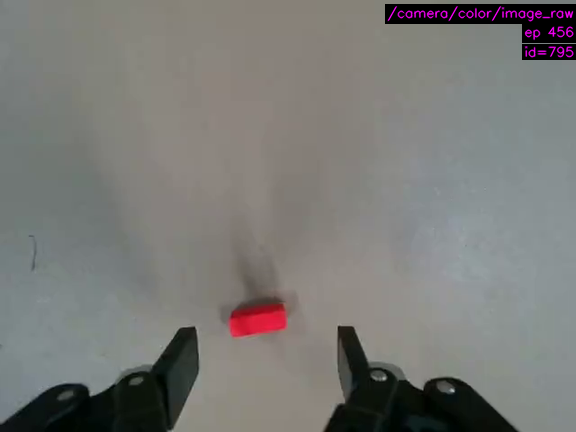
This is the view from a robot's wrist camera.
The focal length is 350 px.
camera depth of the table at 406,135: 19.3 cm
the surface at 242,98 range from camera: 19.0 cm
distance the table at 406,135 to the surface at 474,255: 8.1 cm
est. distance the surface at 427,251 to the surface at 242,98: 13.6 cm
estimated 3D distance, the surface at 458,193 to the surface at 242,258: 12.9 cm
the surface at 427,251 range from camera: 20.1 cm
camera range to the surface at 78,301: 20.2 cm
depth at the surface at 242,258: 20.1 cm
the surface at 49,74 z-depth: 18.6 cm
